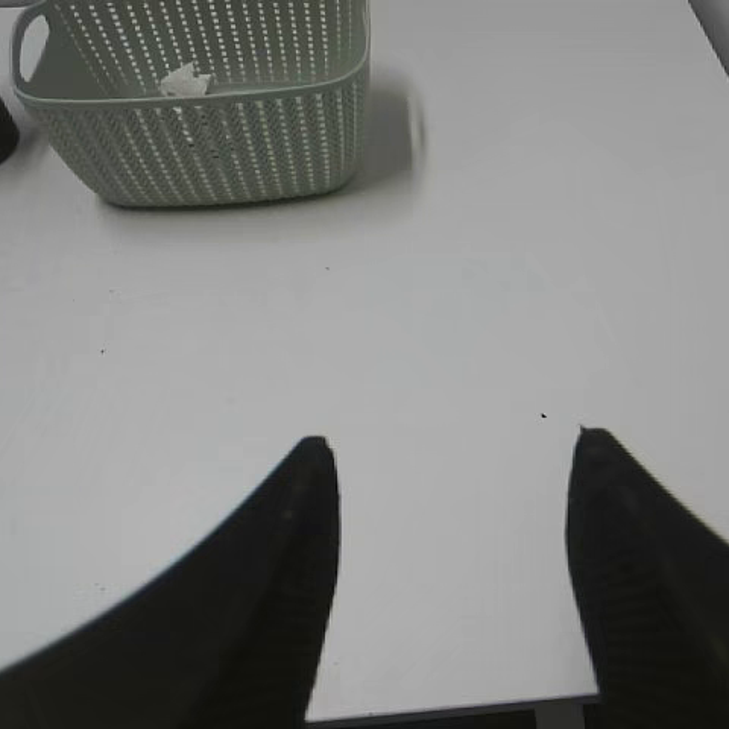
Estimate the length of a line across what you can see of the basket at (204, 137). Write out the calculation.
Actual size ≈ 19.1 cm
Edges: (20, 104), (368, 104)
Size in the image = 368 − 20 = 348 px
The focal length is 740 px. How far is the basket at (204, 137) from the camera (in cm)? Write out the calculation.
Distance from the camera = focal length × actual size ÷ size in the image = 740 × 19.1 ÷ 348 = 40.6 cm
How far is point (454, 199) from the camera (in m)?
0.490
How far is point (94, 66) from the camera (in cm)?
51.5
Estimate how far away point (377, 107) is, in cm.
55.3
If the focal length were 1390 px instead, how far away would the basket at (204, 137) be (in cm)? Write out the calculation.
Distance from the camera = focal length × actual size ÷ size in the image = 1390 × 19.1 ÷ 348 = 76.3 cm
